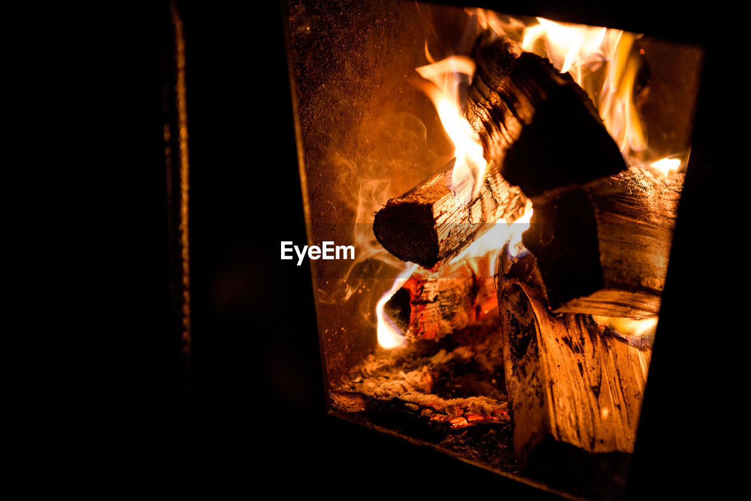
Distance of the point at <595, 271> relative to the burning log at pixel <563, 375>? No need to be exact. Around 9 centimetres.
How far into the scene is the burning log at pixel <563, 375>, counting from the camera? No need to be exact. Around 36 centimetres.
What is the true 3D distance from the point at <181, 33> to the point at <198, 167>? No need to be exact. Around 11 centimetres.
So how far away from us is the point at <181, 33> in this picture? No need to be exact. Around 36 centimetres.
